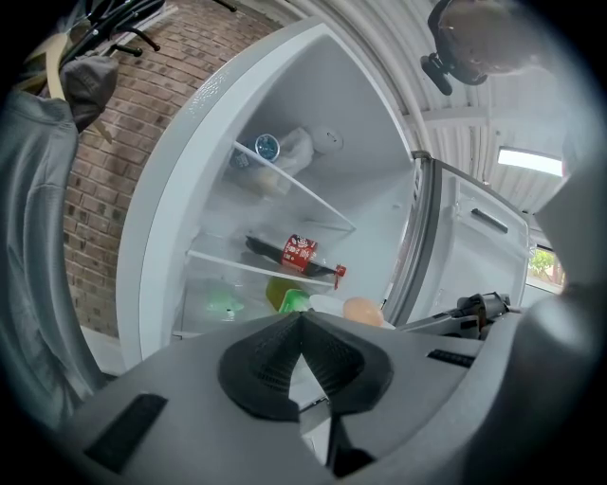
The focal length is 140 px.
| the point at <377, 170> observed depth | 16 inches |
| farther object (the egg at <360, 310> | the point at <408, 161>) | The point at <408, 161> |
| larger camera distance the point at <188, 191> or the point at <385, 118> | The point at <385, 118> |
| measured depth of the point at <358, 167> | 17 inches |
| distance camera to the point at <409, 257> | 12 inches |
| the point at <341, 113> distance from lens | 11 inches |
